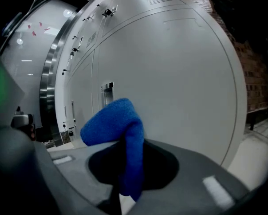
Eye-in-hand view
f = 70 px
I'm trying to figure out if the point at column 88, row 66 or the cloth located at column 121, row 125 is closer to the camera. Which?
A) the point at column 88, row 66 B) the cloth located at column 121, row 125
B

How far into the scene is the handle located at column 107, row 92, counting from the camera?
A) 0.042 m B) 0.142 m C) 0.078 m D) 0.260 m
B

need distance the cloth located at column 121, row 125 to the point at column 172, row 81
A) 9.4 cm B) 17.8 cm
A

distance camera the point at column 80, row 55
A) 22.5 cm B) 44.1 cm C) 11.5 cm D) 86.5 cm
A

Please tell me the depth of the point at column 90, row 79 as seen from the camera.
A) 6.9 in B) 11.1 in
A

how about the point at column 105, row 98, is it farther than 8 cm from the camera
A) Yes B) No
A

